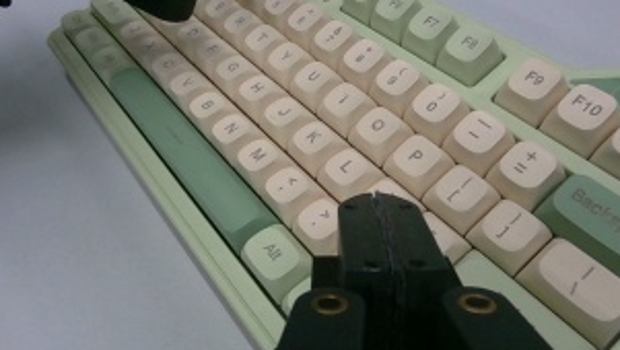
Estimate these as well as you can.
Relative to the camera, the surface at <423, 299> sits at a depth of 7 centimeters.
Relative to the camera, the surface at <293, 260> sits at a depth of 14 centimeters.
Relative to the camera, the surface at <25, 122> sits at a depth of 26 centimeters.
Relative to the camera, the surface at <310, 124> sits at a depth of 17 centimeters.
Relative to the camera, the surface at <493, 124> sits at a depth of 14 centimeters.
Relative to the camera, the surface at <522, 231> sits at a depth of 12 centimeters.
